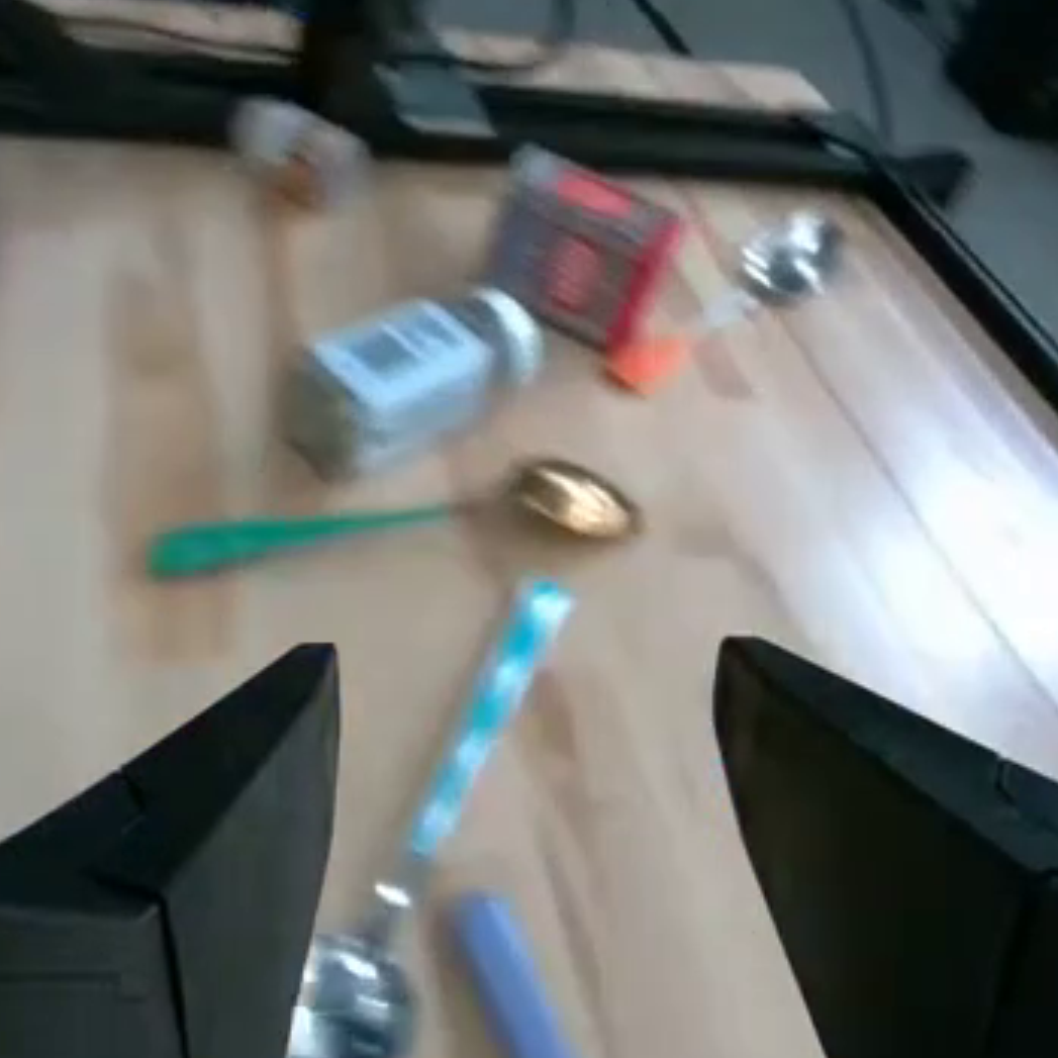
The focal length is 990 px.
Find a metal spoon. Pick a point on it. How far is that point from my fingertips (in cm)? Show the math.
Where the fingertips would meet: at (552, 695), depth ≈ 10.9 cm
Metal spoon: at (553, 486), depth ≈ 39.8 cm
Forward = object depth - fingertip depth = 39.8 - 10.9 = 28.9 cm
Right of the fingertips ≈ 2.8 cm
Down from the fingertips ≈ -3.5 cm
Distance = √(forward² + right² + down²) = √(28.9² + 2.8² + (-3.5)²) = 29.2 cm
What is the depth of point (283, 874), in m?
0.08
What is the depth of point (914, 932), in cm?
6.9
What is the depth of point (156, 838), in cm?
6.4
